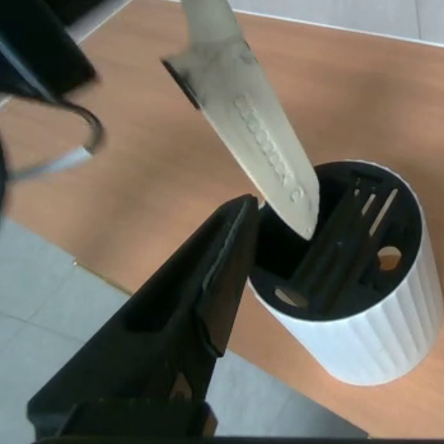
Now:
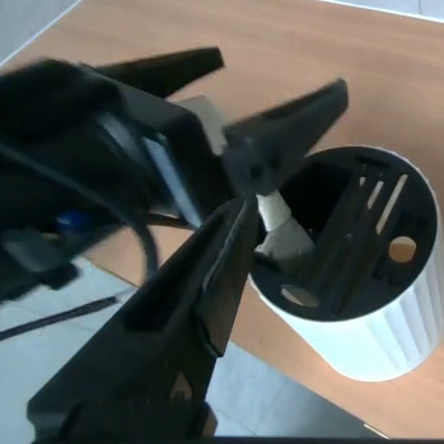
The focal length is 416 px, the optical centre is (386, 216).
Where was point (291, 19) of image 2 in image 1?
[299, 45]
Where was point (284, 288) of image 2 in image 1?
[278, 288]
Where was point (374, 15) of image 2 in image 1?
[377, 41]
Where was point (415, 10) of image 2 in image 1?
[415, 36]
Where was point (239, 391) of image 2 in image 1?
[244, 409]
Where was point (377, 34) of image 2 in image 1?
[379, 59]
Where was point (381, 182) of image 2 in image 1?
[373, 195]
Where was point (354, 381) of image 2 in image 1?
[351, 390]
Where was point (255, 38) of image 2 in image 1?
[264, 63]
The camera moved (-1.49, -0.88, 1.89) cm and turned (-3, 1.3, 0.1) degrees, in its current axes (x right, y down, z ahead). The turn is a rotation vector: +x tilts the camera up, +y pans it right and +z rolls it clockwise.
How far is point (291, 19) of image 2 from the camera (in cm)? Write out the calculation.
Match in image 1: (299, 45)
Lens distortion: small
With the camera's turn undone = (299, 45) rotated by (3, -1.3, -0.1) degrees = (287, 18)
Shift in x = 287 - 291 = -4 px, too small to triangulate
Estimated depth ≈ 82.6 cm
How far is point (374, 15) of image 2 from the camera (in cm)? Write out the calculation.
Match in image 1: (377, 41)
Lens distortion: small
With the camera's turn undone = (377, 41) rotated by (3, -1.3, -0.1) degrees = (367, 15)
Shift in x = 367 - 374 = -7 px, too small to triangulate
Estimated depth ≈ 77.3 cm
